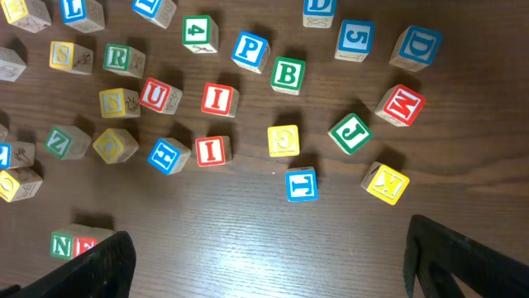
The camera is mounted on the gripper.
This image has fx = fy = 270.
Operator: Quick check: width of the green-edged cube at column 351, row 133? Reply in plain English.
Robot: Looks like 3 cm.
Operator: I'm about to grab the yellow-faced cube at column 283, row 136. How wide is it? Reply in plain English.
Robot: Around 3 cm, I'd say.
Operator: In this picture, how far from the camera is the yellow-faced cube at column 283, row 136? Reply in plain English.
Robot: The depth is 27 cm.
Operator: How far from the camera would you say the green-edged cube at column 351, row 133 is? Reply in plain English.
Robot: Around 26 cm.
